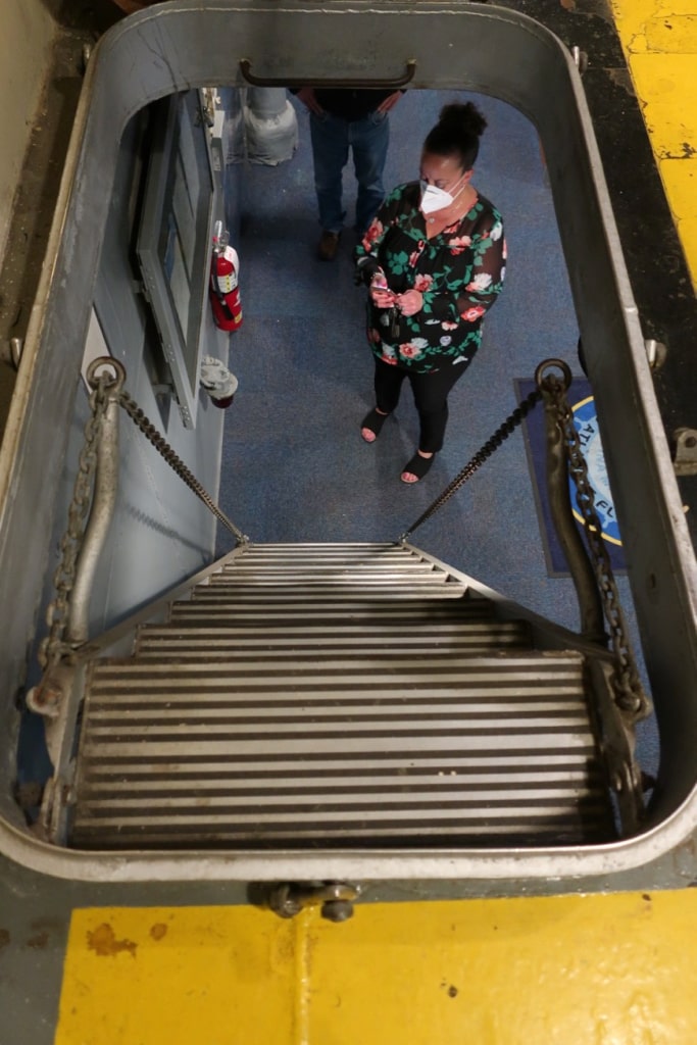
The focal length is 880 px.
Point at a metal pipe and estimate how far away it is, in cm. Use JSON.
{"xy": [97, 505], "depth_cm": 128.1}
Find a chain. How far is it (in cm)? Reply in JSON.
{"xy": [599, 552], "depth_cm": 126.0}
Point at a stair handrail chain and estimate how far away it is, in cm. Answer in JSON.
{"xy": [82, 497], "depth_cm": 121.3}
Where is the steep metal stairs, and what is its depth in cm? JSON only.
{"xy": [336, 714], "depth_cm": 114.9}
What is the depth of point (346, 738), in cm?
112.6
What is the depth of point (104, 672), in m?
1.169
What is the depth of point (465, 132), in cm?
182.6
